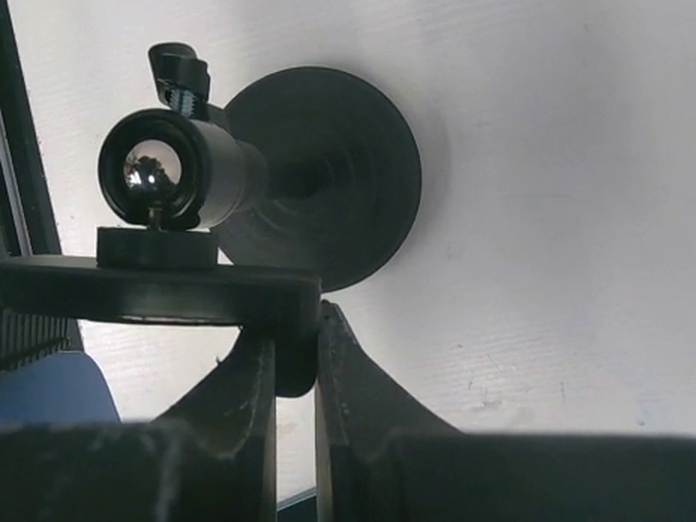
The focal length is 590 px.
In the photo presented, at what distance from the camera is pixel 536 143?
0.28 meters

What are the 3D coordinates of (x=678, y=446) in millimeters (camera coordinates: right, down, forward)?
(19, 11, 35)

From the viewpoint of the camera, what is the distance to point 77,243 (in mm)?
340

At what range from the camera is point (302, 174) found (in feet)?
0.94

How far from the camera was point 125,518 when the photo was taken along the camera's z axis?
31 mm

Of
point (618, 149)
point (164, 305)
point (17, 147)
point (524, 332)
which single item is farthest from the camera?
point (17, 147)

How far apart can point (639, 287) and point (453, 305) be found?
3.34 inches

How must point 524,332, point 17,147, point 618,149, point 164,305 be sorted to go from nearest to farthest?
point 164,305 < point 618,149 < point 524,332 < point 17,147

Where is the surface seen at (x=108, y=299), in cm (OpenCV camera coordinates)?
(-4.7, 0.8, 11.3)

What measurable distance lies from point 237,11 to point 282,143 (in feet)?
0.26

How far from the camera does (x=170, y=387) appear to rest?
1.117 feet

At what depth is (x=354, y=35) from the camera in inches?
11.48

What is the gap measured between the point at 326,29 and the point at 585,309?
0.616 ft

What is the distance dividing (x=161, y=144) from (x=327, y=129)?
17.4 centimetres

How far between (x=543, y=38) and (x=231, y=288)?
22.4cm

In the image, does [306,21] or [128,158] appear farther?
[306,21]

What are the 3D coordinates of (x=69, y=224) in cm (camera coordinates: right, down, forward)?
(-16.8, -2.2, 34.0)

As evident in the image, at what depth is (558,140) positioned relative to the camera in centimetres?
28.0

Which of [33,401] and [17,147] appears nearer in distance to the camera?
[33,401]

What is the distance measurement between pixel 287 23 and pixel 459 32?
0.09 metres

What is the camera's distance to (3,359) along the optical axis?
0.12 meters

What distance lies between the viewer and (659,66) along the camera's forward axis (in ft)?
0.88

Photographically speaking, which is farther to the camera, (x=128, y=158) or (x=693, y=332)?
(x=693, y=332)
